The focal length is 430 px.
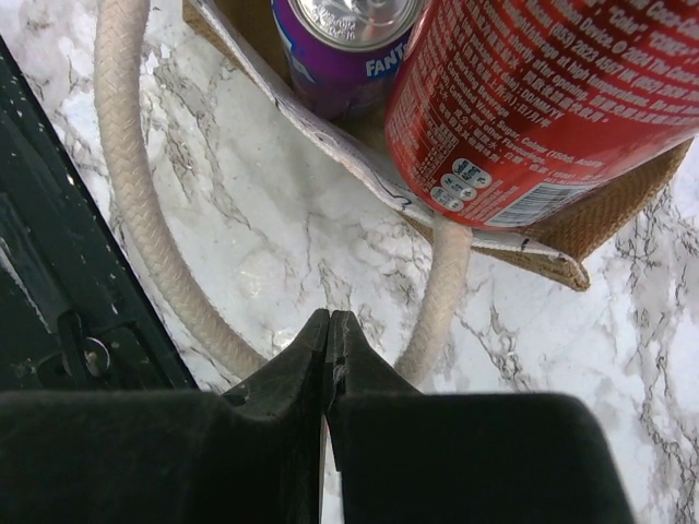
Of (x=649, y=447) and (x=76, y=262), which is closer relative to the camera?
(x=76, y=262)

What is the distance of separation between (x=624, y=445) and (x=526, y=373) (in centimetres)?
10.0

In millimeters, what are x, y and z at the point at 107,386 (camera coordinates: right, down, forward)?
(-162, 82, 283)

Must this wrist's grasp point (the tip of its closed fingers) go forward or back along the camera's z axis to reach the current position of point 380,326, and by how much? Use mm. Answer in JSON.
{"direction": "forward", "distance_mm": 147}

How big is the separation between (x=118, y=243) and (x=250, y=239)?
0.09 meters

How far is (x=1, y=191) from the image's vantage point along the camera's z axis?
0.880 feet

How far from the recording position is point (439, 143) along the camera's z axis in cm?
9.8

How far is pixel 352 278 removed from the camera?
29.0cm

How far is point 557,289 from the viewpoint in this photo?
299 mm

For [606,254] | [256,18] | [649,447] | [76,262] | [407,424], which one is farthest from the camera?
[649,447]

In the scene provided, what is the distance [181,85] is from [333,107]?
11.3cm

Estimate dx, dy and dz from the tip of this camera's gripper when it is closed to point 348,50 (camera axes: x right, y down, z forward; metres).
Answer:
(0.006, -0.099, 0.012)

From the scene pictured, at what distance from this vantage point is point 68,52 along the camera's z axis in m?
0.26

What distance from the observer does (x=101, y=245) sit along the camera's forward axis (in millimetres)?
277

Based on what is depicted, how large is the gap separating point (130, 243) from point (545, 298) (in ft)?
0.93

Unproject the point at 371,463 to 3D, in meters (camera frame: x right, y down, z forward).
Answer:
(0.001, 0.015, 0.031)

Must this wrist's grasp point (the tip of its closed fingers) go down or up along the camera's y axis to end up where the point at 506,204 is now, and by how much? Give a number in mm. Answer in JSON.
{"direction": "up", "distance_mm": 32}

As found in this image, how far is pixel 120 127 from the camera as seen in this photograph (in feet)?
0.34

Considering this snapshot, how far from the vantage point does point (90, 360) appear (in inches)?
11.05

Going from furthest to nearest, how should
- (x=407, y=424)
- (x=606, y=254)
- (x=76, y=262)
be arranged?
(x=606, y=254)
(x=76, y=262)
(x=407, y=424)

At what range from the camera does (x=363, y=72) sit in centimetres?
17.2

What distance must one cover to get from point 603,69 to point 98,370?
316mm

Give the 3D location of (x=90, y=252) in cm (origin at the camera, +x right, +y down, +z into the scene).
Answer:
(-17.0, -0.7, 27.7)

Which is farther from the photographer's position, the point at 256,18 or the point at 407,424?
the point at 256,18

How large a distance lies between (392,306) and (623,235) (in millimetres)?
169

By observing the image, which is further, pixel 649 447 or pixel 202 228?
pixel 649 447

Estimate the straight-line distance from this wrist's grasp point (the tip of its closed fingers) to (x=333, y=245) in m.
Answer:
0.14
